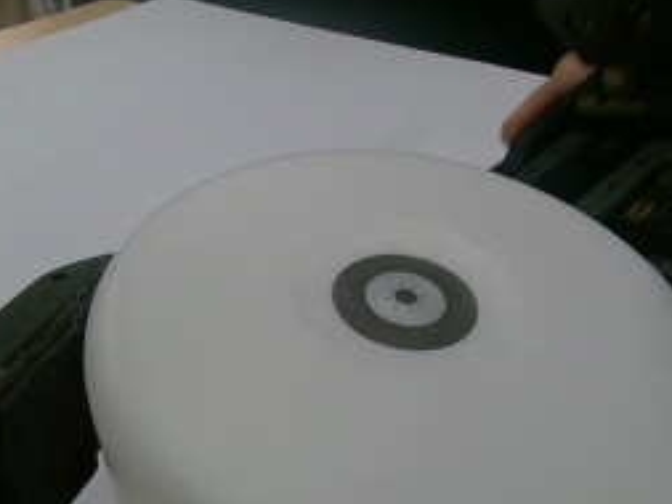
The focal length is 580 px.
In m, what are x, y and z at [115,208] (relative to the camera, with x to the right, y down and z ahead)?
(-0.113, -0.022, 0.294)

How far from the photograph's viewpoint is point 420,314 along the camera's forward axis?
0.07 m

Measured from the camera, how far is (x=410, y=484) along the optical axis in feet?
0.17

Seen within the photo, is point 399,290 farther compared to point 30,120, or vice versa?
point 30,120

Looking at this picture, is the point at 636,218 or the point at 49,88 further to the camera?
the point at 49,88

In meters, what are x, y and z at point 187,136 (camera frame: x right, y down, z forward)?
(-0.093, -0.072, 0.360)

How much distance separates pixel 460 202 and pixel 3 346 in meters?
0.07

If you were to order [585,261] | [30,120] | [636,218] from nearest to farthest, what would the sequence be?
[585,261] → [636,218] → [30,120]

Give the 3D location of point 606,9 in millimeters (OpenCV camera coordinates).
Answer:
(67, -60, 147)

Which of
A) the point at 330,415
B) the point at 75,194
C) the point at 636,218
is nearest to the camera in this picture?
the point at 330,415

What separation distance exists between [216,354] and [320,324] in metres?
0.01

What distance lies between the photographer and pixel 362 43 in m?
0.52

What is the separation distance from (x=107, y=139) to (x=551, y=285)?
32.9 cm

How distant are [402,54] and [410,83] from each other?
2.61 inches

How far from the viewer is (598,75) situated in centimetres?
17.7

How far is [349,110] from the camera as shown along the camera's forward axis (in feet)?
1.34

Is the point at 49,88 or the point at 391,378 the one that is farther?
the point at 49,88

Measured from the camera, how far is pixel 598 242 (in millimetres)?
81

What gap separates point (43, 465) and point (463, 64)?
48.9cm

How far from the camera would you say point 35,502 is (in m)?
0.07

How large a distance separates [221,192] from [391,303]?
1.27 inches

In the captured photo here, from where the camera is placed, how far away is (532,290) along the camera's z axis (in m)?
0.07

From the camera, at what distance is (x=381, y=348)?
0.07 meters
